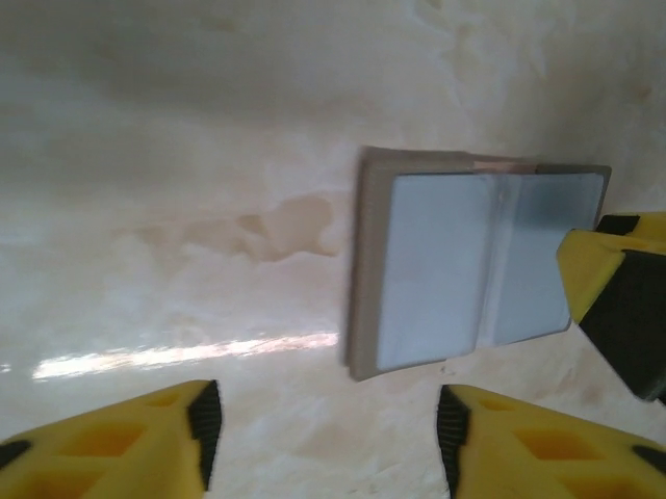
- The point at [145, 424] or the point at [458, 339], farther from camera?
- the point at [458, 339]
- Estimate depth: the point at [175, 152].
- 142 mm
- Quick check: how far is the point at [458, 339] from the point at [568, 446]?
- 151 mm
